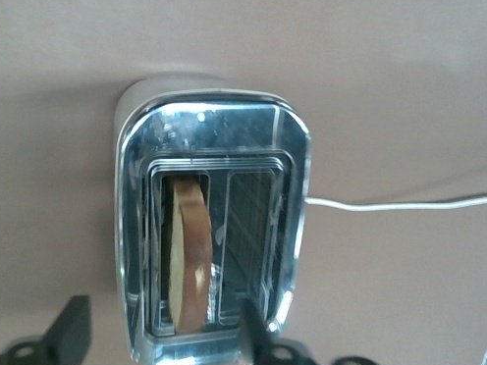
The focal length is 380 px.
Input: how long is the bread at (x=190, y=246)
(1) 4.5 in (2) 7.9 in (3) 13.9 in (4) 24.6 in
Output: 1
